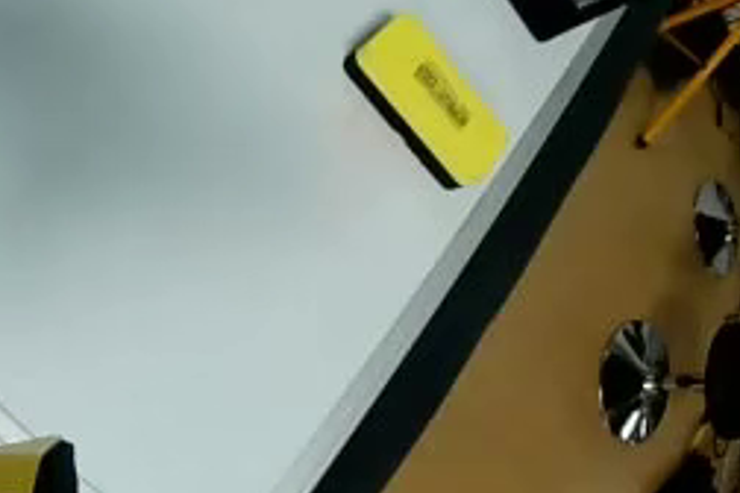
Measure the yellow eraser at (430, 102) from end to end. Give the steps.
Real size: about 10.9 cm
Edges: (374, 36), (488, 171)
Size in the image = sqrt((488 - 374)^2 + (171 - 36)^2) = 177 px
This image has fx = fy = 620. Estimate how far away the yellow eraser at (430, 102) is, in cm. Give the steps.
Distance from the camera = focal length * real size / size in the image = 620 * 10.9 / 177 = 38.2 cm
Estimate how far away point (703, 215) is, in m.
2.137
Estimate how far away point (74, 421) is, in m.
0.236
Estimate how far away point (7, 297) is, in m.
0.229
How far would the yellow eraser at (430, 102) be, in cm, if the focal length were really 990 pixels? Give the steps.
Distance from the camera = focal length * real size / size in the image = 990 * 10.9 / 177 = 61.0 cm
